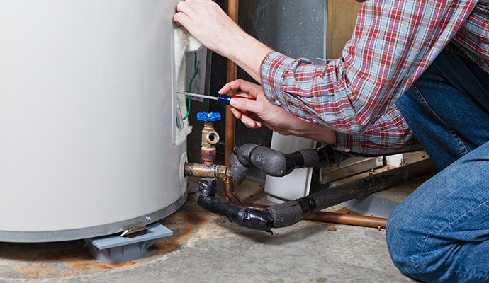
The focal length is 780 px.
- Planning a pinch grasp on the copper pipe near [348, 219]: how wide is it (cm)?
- Approximately 2.6 cm.
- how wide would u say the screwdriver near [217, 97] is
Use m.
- Approximately 0.022 m.
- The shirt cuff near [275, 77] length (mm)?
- Approximately 114 mm.
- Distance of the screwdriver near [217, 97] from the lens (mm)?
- Approximately 1875 mm.
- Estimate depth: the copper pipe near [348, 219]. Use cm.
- Approximately 206.7 cm.
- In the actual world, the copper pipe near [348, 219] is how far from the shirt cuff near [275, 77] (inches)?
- Approximately 22.2 in.
